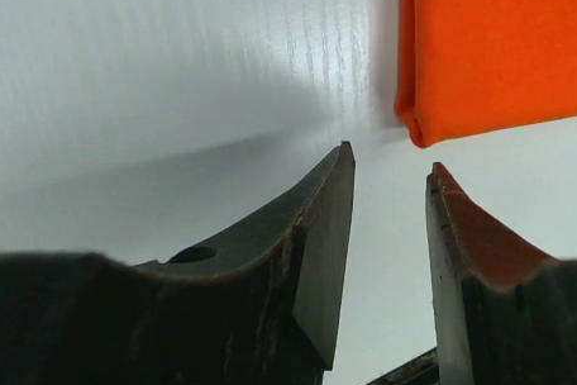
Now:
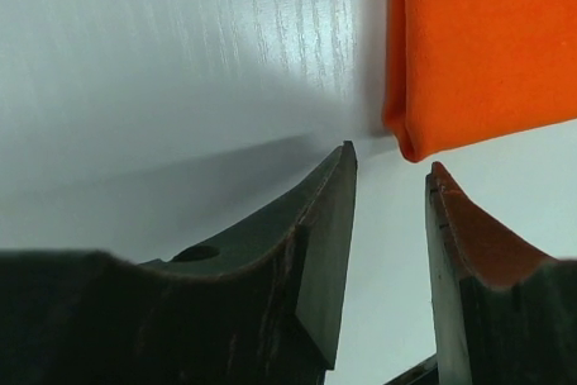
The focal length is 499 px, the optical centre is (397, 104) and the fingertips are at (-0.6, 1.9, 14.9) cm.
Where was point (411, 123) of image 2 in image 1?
[420, 113]
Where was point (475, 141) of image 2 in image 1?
[479, 132]
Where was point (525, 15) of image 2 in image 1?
[522, 20]
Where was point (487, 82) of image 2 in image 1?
[488, 79]
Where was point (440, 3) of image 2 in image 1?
[444, 7]
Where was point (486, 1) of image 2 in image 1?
[487, 6]
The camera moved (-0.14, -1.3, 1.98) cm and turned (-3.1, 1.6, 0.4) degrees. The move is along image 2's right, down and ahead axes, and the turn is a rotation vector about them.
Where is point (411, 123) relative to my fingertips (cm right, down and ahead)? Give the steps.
In image 1: (420, 113)
Lens distortion: small
With the camera's turn undone = (420, 113) rotated by (3.1, -1.6, -0.4) degrees = (406, 86)
Parallax in y = 86 - 123 = -37 px
Pixels from centre = 86 - 104 = -18 px
Depth = (focal length · move down - pixels from centre · move ahead) / parallax = (499 · (-1.3) - (-18) · 1.98) / (-37) = (-648.7 - (-35.64)) / (-37) = -613.06 / (-37) = 16.6 cm
Right of the camera = (x - centre x) · depth / focal length = (411 - 397) · 16.6 / 499 = 0.5 cm
Down from the camera = (y - centre y) · depth / focal length = (123 - 104) · 16.6 / 499 = 0.6 cm
From the fingertips = (right, down, depth) - fingertips = (0.5, 0.6, 16.6) - (-0.6, 1.9, 14.9) = (1.1, -1.3, 1.7) cm
Between the fingers? no
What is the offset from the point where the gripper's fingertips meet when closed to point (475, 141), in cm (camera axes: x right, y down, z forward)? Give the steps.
In image 1: (479, 132)
Lens distortion: small
With the camera's turn undone = (479, 132) rotated by (3.1, -1.6, -0.4) degrees = (465, 104)
Parallax in y = 104 - 141 = -37 px
Pixels from centre = 104 - 104 = 0 px
Depth = (focal length · move down - pixels from centre · move ahead) / parallax = (499 · (-1.3) - 0 · 1.98) / (-37) = (-648.7 - 0) / (-37) = -648.7 / (-37) = 17.5 cm
Right of the camera = (x - centre x) · depth / focal length = (475 - 397) · 17.5 / 499 = 2.7 cm
Down from the camera = (y - centre y) · depth / focal length = (141 - 104) · 17.5 / 499 = 1.3 cm
From the fingertips = (right, down, depth) - fingertips = (2.7, 1.3, 17.5) - (-0.6, 1.9, 14.9) = (3.3, -0.6, 2.6) cm
Between the fingers? no
